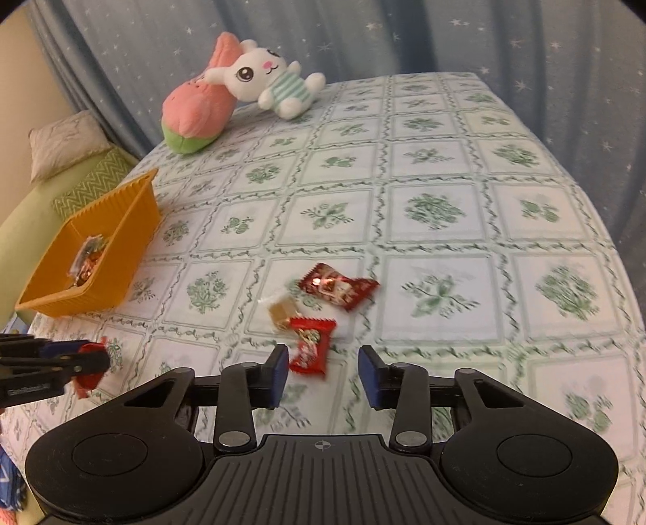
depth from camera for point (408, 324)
Close to 7.6 in.

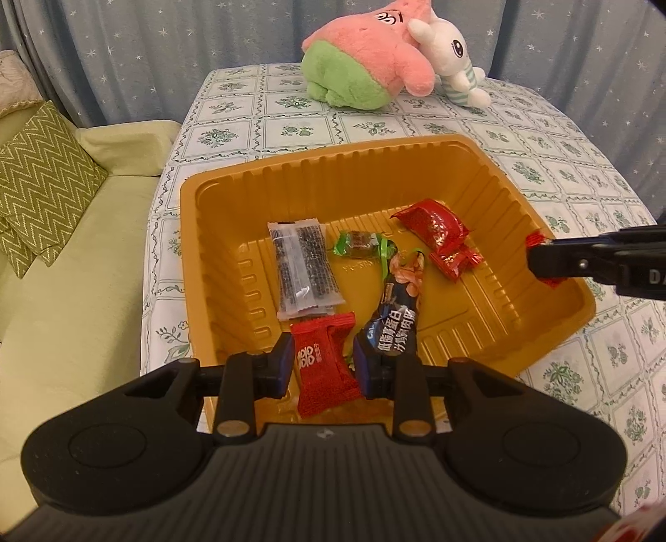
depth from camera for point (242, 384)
Close to 3.2 in.

